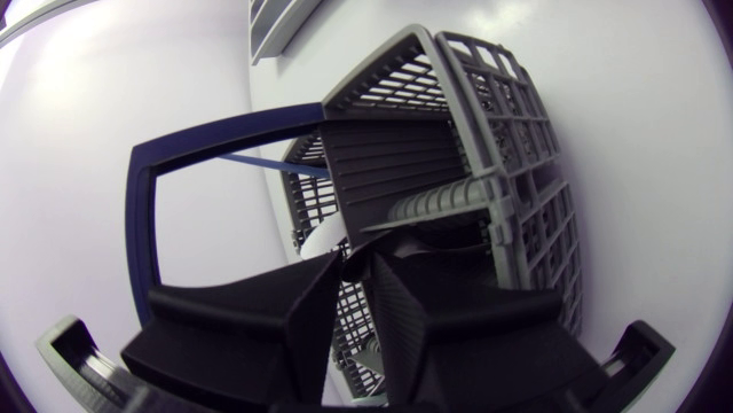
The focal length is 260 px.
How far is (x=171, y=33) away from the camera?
0.612m

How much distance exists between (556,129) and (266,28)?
1.716ft

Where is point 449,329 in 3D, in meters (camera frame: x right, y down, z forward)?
(0.016, 0.024, 0.037)

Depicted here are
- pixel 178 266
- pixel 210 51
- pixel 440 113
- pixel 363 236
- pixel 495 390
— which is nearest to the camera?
pixel 495 390

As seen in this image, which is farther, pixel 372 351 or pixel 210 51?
pixel 210 51

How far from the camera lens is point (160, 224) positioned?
0.510 metres

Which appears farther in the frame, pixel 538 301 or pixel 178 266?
pixel 178 266

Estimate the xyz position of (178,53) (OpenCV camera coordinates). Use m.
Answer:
(-0.581, -0.437, 0.619)

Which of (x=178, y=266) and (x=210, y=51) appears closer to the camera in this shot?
(x=178, y=266)

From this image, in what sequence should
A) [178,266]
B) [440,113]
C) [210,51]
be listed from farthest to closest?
1. [210,51]
2. [178,266]
3. [440,113]

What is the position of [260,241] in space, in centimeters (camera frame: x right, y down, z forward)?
(-24.8, 14.1, 63.5)

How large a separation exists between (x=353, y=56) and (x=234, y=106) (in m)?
0.553

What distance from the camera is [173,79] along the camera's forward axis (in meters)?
0.601

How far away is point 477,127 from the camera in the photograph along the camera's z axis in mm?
68

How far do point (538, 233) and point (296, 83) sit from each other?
0.429m

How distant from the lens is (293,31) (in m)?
0.378

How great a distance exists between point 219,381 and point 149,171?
8.3 cm

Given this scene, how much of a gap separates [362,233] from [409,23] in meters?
0.199

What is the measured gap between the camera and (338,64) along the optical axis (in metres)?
0.304

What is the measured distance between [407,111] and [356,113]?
0.035 metres

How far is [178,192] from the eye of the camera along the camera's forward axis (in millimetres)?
554

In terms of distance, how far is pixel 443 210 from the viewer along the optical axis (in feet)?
0.294

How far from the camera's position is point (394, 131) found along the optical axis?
0.447 ft
